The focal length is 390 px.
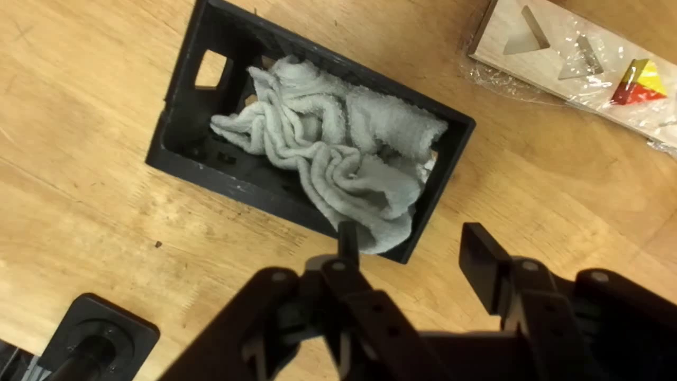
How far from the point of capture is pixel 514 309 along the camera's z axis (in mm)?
107

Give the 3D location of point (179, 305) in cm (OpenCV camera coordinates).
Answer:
(-14.1, 9.8, 33.9)

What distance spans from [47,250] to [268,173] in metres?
0.235

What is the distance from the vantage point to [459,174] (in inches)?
12.81

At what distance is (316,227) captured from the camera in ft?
0.612

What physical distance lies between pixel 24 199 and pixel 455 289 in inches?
14.46

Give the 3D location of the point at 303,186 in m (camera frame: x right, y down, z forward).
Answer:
(-0.018, -0.003, 0.195)

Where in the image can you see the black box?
(237, 188)

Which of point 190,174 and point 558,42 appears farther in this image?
point 558,42

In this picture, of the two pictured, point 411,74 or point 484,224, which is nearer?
point 411,74

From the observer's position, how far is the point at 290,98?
0.751 ft

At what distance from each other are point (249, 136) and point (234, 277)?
14.7 cm

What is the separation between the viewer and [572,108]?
317 millimetres

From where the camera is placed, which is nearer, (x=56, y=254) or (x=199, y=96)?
(x=199, y=96)

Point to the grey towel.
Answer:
(322, 121)

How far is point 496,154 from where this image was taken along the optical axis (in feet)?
1.060

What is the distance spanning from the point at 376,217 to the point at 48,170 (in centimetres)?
27.7

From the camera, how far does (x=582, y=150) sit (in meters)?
0.327

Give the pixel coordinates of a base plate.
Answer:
[101, 338]

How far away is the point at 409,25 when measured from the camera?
0.958ft
